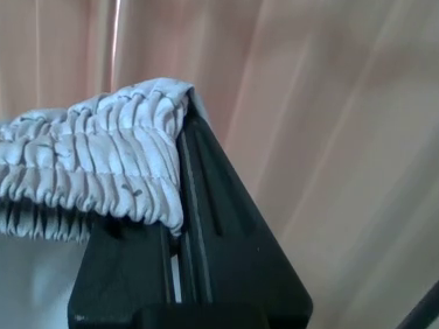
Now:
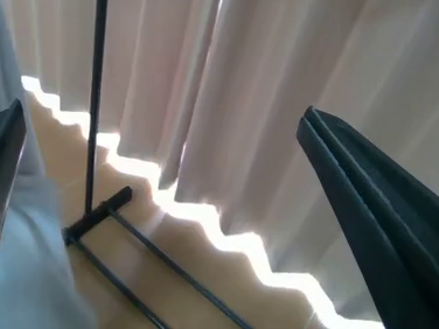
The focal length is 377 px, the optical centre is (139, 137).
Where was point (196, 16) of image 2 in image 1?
[93, 65]
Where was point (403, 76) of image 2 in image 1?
[297, 107]
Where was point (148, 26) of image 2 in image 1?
[45, 77]
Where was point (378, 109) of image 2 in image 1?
[281, 140]
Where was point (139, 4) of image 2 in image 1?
[32, 55]
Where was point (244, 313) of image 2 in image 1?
out of view
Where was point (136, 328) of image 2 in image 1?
out of view
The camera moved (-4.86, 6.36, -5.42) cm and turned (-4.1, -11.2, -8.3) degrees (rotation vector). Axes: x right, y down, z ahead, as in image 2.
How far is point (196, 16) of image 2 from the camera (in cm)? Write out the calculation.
Match in image 1: (93, 65)
Lens distortion: small
With the camera's turn undone = (93, 65) rotated by (4.1, 11.2, 8.3) degrees = (180, 36)
Parallax in y = 36 - 16 = 20 px
Pixels from centre = 36 - 137 = -101 px
Depth = (focal length * move down - pixels from centre * move ahead) / parallax = (377 * 6.36 - (-101) * (-5.42)) / 20 = (2397.72 - 547.42) / 20 = 1850.3 / 20 = 92.5 cm
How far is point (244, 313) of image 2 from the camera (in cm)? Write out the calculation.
Match in image 1: out of view, so can't triangulate
Depth by eye: about 103.2 cm
